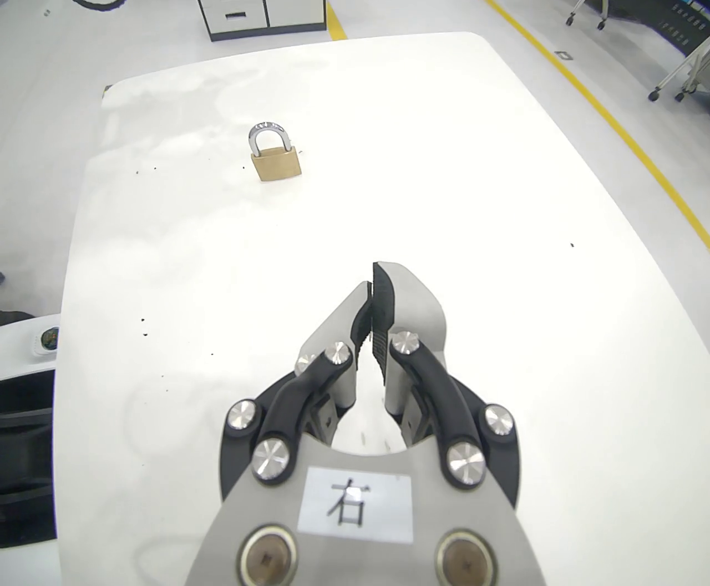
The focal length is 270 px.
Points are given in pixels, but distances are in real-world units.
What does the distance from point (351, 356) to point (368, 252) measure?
171 millimetres

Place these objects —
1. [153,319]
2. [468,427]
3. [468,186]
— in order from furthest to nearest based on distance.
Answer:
[468,186] → [153,319] → [468,427]

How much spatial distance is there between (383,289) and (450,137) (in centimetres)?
28.5

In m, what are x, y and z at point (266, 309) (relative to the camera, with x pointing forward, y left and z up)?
(0.228, 0.075, -0.025)

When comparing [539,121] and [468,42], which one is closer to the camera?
[539,121]

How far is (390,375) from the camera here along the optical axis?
0.088 metres

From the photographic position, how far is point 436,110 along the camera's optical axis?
33.0 cm

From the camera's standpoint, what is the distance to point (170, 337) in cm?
22.3

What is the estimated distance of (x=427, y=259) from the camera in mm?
245

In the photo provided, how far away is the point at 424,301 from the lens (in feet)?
0.330

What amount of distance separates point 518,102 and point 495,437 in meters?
0.427

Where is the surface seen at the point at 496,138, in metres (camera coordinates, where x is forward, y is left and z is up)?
(0.309, -0.170, 0.170)

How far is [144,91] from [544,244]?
22.03 inches

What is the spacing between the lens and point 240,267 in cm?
24.6

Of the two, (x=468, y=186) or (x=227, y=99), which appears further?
(x=227, y=99)

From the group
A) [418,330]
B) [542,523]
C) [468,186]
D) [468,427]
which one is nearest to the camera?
[468,427]

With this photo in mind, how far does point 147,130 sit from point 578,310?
52.6cm

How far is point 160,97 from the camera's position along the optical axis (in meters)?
0.355

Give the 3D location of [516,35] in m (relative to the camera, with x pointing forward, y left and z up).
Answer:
(1.741, -1.147, 1.740)

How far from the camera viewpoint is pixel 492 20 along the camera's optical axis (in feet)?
5.958

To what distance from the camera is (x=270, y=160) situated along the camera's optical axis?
0.266m

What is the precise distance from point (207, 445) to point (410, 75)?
48.0 centimetres

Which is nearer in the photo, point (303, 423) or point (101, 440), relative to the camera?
point (303, 423)
